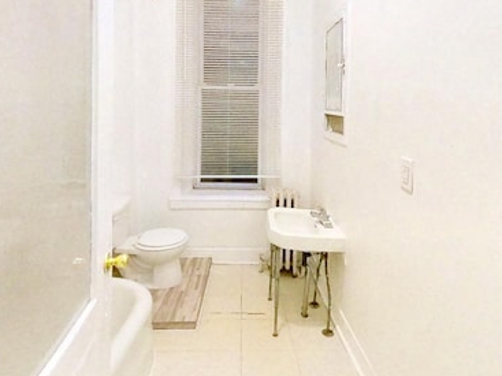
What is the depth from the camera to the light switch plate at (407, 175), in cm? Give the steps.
Edges: (407, 157), (407, 193)
Physical size across the view ≈ 13.8 cm
Size in pixels = 193 - 157 = 36 px
Focal length ≈ 520 px
Depth = focal length · physical size / size in pixels = 520 · 13.8 / 36 = 199.3 cm
